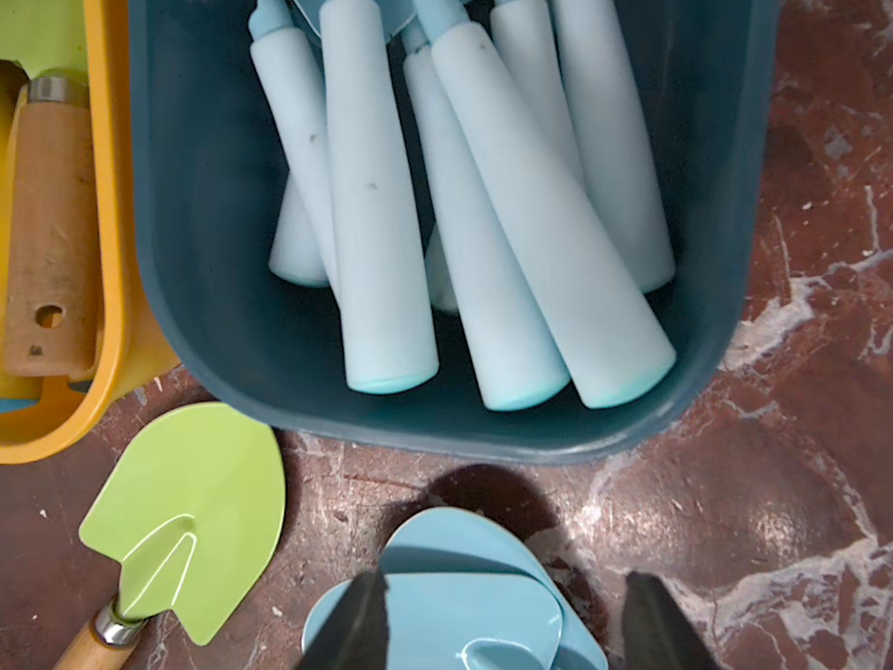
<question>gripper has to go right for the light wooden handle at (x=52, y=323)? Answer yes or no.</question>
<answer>No</answer>
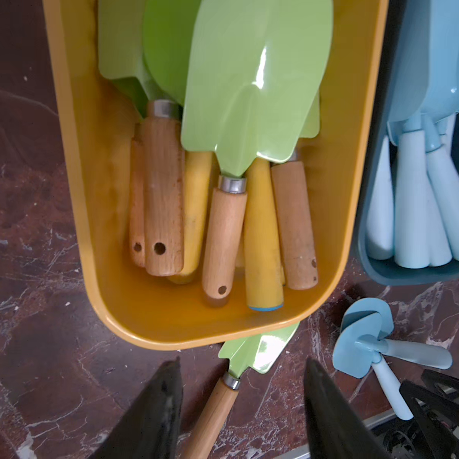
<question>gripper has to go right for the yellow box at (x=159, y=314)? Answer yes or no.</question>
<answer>No</answer>
